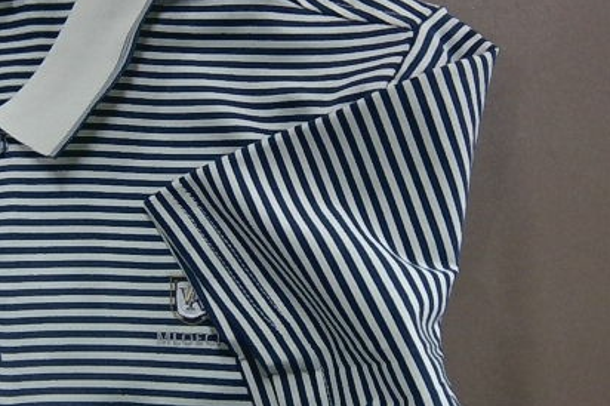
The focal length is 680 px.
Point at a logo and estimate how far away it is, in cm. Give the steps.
Pixel: (187, 308)
Edges: (172, 277), (195, 324)
Apparent size = √((195 − 172)² + (324 − 277)²) = 52 px
Actual size ≈ 2.3 cm
Depth = focal length × actual size / apparent size = 680 × 2.3 / 52 = 30.1 cm
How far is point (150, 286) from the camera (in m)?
0.305
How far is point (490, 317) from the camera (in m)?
0.284
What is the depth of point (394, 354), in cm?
25.9
